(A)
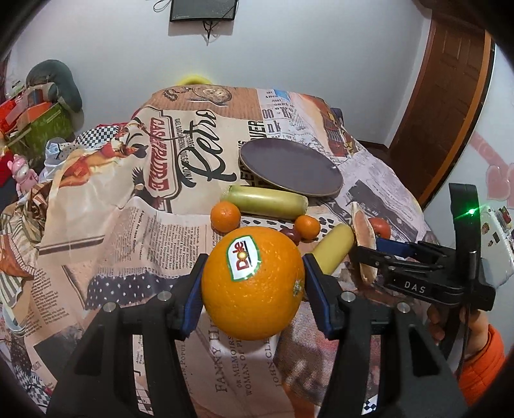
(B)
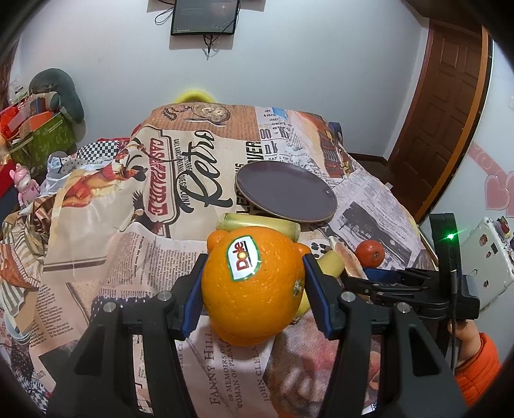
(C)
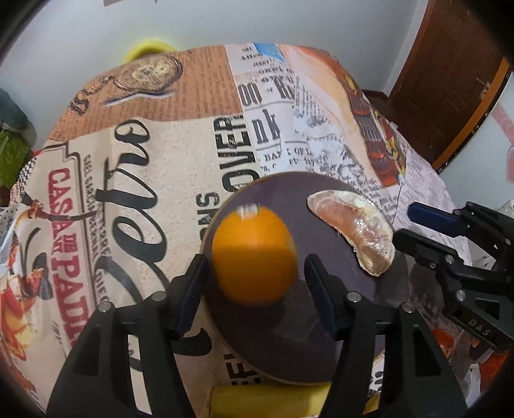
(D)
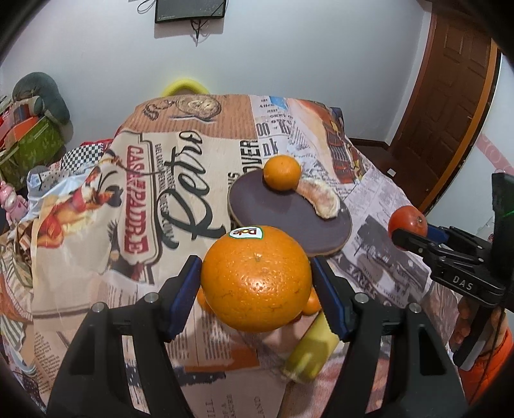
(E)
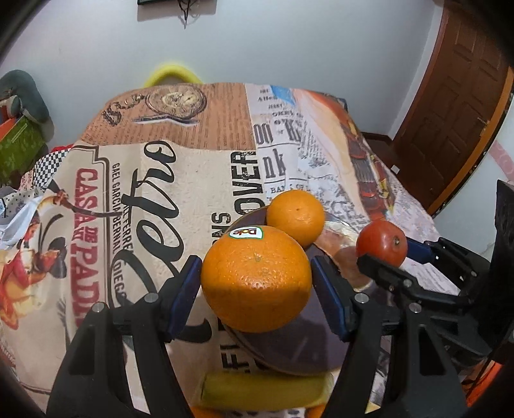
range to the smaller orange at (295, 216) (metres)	0.191
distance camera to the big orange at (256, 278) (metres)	0.089
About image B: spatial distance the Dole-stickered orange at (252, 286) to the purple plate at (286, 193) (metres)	0.300
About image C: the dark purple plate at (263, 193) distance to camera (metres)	0.179
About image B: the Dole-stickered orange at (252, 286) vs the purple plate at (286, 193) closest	Dole-stickered orange
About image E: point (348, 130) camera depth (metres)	0.389
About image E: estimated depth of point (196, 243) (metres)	0.204
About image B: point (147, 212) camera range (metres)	0.265
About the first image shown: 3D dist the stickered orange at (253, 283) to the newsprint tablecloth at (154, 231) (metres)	0.177
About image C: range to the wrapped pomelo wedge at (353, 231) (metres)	0.172
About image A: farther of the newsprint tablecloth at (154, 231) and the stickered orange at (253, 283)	newsprint tablecloth
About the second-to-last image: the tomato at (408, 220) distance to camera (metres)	0.158
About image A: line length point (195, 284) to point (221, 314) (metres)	0.019
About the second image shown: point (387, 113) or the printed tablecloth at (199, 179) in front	printed tablecloth at (199, 179)
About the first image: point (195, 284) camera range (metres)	0.088
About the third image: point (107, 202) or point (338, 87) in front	point (107, 202)
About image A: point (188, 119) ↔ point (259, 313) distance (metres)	0.467
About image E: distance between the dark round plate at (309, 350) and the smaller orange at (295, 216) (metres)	0.129
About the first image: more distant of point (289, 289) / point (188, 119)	point (188, 119)
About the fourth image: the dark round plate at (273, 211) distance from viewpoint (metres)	0.296
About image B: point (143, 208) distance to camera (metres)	0.261
